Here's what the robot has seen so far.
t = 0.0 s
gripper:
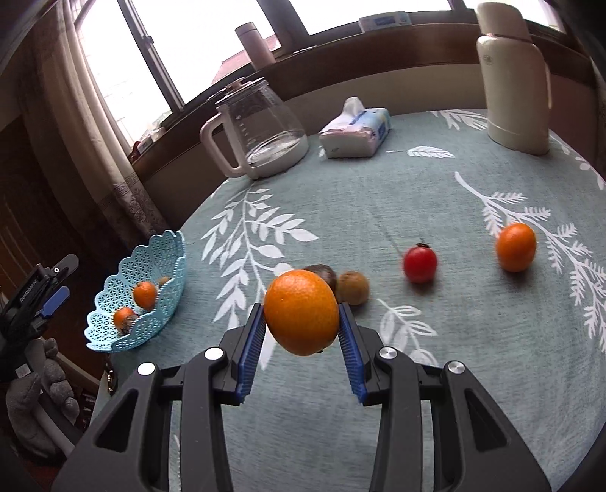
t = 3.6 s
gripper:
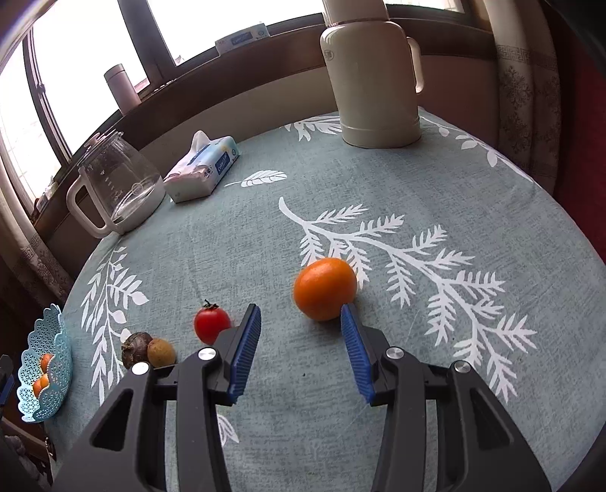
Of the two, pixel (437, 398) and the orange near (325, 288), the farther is the orange near (325, 288).
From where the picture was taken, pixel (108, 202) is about 335 mm away.
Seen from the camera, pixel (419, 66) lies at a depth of 244 mm.
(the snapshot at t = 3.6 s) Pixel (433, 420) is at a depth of 86 mm.
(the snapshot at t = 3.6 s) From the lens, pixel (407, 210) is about 194 mm away.
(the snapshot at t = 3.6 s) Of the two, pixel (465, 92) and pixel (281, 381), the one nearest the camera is pixel (281, 381).
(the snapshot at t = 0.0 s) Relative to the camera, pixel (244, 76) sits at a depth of 614 mm.
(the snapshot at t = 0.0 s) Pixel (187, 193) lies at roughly 873 mm from the camera.
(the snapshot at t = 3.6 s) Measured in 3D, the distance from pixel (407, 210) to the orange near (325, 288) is 117 mm.
